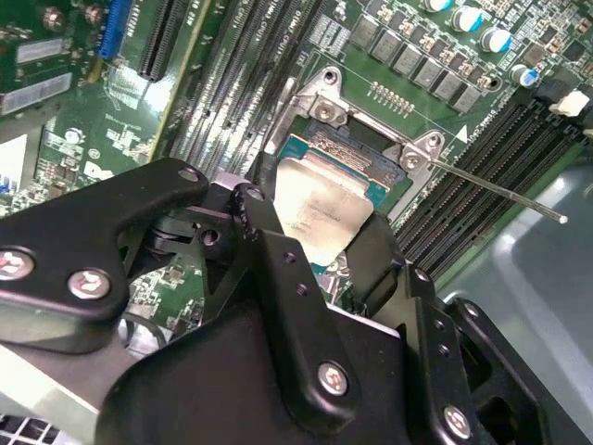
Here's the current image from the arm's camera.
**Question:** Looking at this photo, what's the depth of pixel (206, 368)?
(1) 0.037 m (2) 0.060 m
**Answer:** (2) 0.060 m

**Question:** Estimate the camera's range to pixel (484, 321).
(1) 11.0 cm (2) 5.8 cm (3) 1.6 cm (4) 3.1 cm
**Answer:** (1) 11.0 cm

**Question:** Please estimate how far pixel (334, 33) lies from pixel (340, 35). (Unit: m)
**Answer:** 0.003 m

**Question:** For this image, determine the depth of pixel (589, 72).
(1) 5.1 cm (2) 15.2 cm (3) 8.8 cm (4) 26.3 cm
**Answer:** (2) 15.2 cm

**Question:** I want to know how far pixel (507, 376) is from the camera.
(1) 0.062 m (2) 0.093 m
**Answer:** (2) 0.093 m

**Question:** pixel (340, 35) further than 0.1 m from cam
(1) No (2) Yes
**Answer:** (2) Yes

